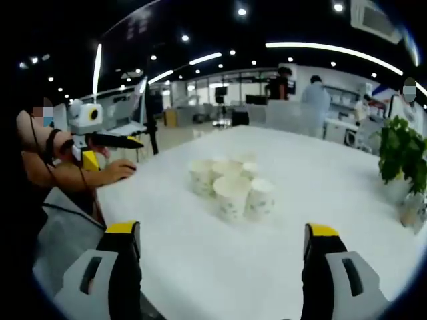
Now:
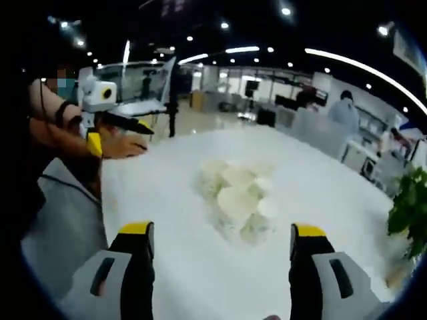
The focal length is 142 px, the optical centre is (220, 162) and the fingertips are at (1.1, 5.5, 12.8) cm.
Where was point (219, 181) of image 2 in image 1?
[211, 177]
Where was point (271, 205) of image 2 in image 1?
[263, 181]
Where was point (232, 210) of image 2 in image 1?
[229, 193]
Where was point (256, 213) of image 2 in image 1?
[252, 191]
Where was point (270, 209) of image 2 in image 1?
[264, 184]
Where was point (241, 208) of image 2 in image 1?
[238, 190]
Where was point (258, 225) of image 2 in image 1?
[257, 202]
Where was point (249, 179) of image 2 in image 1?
[238, 166]
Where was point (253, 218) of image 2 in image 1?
[251, 196]
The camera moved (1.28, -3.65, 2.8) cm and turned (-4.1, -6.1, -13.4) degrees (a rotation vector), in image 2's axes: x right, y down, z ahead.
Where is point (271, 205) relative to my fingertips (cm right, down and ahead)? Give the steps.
Same point in image 1: (263, 181)
Lens distortion: too large to triangulate
Depth by eye: about 24.2 cm
Right of the camera: about 9.4 cm
Down from the camera: about 8.0 cm
Offset = (right, down, depth) - fingertips = (9.4, 8.0, 24.2) - (1.1, 5.5, 12.8) = (8.3, 2.5, 11.4) cm
Would the fingertips close on that exact spot? no
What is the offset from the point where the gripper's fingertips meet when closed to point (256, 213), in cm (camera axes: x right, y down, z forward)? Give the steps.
Same point in image 1: (252, 191)
Lens distortion: too large to triangulate
Depth by eye: about 23.2 cm
Right of the camera: about 6.2 cm
Down from the camera: about 9.1 cm
Offset = (right, down, depth) - fingertips = (6.2, 9.1, 23.2) - (1.1, 5.5, 12.8) = (5.1, 3.6, 10.4) cm
Would the fingertips close on that exact spot? no
